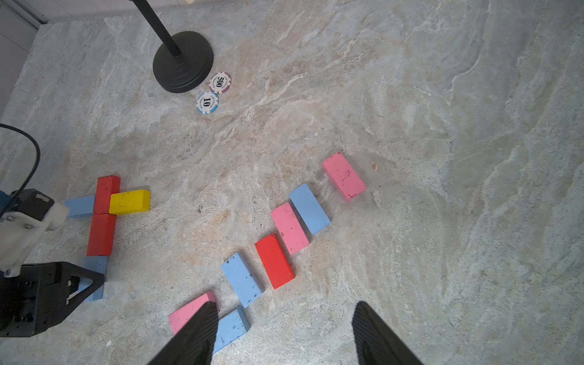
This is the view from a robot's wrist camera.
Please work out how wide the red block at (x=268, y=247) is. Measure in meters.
0.030 meters
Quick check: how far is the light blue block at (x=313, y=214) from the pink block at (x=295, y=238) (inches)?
1.5 inches
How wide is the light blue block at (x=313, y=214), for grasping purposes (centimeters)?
2.8 centimeters
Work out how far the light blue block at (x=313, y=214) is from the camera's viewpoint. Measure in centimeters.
26.8 centimeters
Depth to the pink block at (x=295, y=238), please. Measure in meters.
0.267 meters
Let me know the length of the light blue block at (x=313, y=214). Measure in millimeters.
60 millimeters
